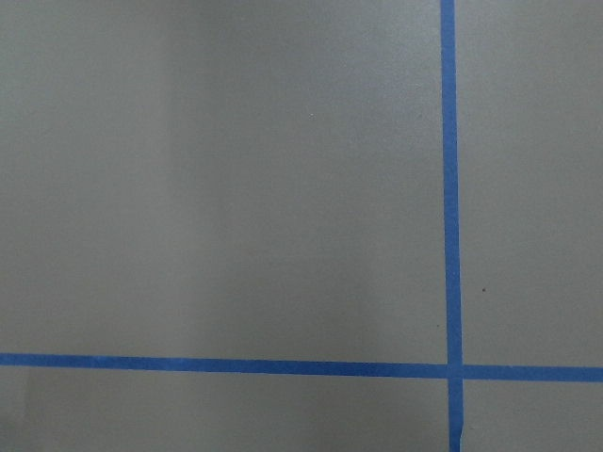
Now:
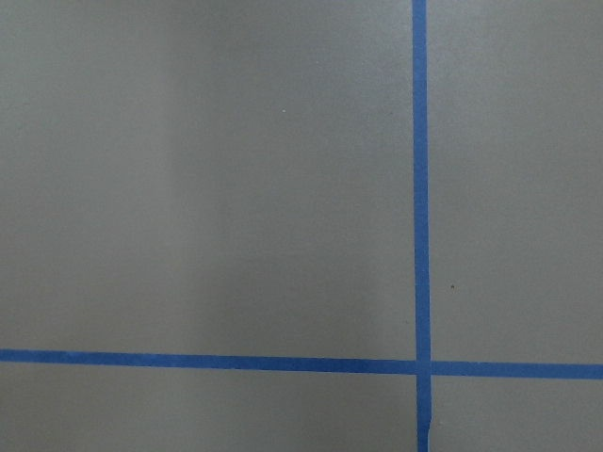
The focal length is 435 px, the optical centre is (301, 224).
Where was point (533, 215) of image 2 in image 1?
[565, 217]
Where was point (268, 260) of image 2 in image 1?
[296, 263]
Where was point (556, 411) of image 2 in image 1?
[590, 416]
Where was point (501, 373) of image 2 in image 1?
[534, 377]
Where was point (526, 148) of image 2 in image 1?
[557, 150]
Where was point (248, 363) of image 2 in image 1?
[276, 367]
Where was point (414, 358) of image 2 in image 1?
[445, 362]
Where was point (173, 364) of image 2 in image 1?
[201, 368]
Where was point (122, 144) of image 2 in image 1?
[150, 147]
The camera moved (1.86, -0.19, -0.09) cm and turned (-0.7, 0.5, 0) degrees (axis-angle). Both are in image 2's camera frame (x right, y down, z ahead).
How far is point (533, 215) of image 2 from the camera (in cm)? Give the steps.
Match in image 1: (565, 217)
Lens distortion: small
Without the rotation = (565, 217) rotated by (0.7, -0.5, 0) degrees = (560, 212)
Parallax in x = 560 - 533 = 27 px
Pixels from centre = 560 - 301 = 259 px
Depth = (focal length * move right - pixels from centre * move ahead) / parallax = (435 * 1.86 - 259 * (-0.09)) / 27 = (809.1 - (-23.31)) / 27 = 832.41 / 27 = 30.8 cm
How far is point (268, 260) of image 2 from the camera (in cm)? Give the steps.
Match in image 1: (296, 263)
Lens distortion: small
Without the rotation = (296, 263) rotated by (0.7, -0.5, 0) degrees = (292, 258)
Parallax in x = 292 - 268 = 24 px
Pixels from centre = 292 - 301 = -9 px
Depth = (focal length * move right - pixels from centre * move ahead) / parallax = (435 * 1.86 - (-9) * (-0.09)) / 24 = (809.1 - 0.81) / 24 = 808.29 / 24 = 33.7 cm
